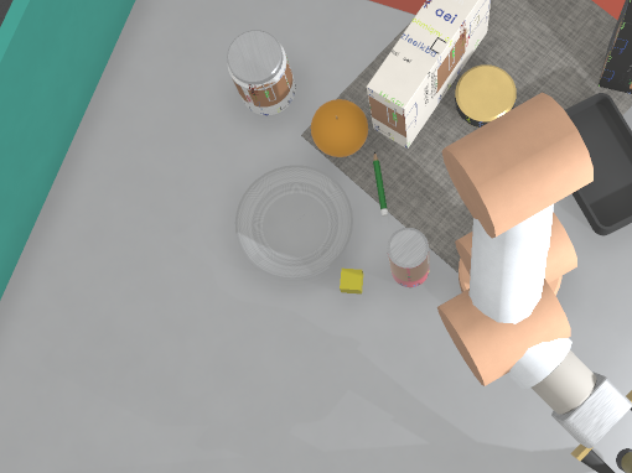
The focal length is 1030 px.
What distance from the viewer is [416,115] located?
1.39 m

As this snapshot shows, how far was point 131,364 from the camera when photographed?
143.2 cm

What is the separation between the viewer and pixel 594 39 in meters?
1.47

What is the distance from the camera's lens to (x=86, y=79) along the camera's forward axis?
150.1 centimetres

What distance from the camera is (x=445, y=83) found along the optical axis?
4.716 ft

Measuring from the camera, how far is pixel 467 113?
142.9 centimetres

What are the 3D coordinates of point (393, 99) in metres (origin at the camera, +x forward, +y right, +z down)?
(1.313, 0.099, -0.175)

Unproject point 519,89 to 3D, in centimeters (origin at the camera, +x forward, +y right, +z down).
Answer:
(146.4, 29.2, -21.0)

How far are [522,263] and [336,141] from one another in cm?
42.4

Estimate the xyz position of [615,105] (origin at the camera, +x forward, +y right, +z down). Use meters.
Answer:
(1.407, 0.413, -0.180)

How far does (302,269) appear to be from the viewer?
1422mm

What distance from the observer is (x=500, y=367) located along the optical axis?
1.13 m

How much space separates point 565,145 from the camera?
0.98 meters

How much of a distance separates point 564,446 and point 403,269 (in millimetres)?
323
